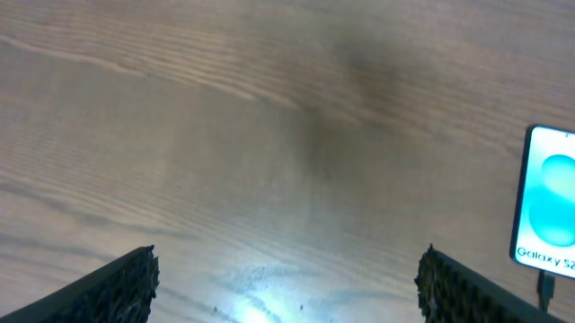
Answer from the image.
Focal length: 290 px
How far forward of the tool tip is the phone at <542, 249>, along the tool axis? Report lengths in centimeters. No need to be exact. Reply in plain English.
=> Along the tool axis, the phone at <542, 249> sits beyond the tool tip by 16 cm.
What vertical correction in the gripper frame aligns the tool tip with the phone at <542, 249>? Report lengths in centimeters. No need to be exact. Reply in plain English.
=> The up/down move of the end effector in its own frame that lines it up with the phone at <542, 249> is 15 cm down.
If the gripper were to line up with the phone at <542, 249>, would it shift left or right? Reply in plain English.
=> To reach the phone at <542, 249>, the hand has to go right.
